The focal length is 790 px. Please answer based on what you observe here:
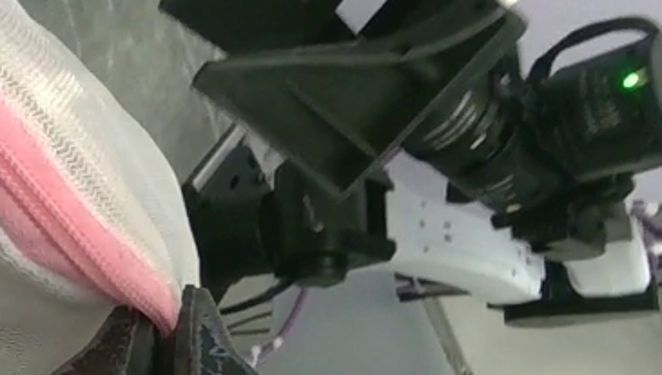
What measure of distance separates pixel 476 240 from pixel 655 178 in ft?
0.92

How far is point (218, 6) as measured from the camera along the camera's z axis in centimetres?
37.5

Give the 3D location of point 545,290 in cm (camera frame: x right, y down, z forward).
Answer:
(16.8, 8.3, 65.8)

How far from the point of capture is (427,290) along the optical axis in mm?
910

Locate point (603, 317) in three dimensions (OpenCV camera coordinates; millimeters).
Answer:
(215, 106, 669)

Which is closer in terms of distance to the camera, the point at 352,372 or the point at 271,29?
the point at 271,29

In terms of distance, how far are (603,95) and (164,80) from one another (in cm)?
34.3

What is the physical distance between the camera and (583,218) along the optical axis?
441 mm

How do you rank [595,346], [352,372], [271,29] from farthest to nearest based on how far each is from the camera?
1. [595,346]
2. [352,372]
3. [271,29]

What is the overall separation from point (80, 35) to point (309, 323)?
34.3 cm

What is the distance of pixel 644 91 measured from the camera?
0.36 meters

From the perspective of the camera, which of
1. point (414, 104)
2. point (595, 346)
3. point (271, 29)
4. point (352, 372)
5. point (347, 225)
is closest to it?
point (414, 104)

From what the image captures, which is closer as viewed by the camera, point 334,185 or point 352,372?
point 334,185

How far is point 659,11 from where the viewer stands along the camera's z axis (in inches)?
27.26

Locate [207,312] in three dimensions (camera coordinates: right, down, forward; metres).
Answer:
(-0.020, 0.020, 0.122)

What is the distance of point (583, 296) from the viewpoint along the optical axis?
634mm

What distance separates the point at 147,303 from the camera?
12.1 centimetres

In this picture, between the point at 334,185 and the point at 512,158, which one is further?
the point at 512,158

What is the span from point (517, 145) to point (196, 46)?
0.34 meters

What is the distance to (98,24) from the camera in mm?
546

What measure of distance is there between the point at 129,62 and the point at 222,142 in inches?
4.62

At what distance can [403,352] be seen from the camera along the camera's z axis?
2.948 feet

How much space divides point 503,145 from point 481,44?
90 mm
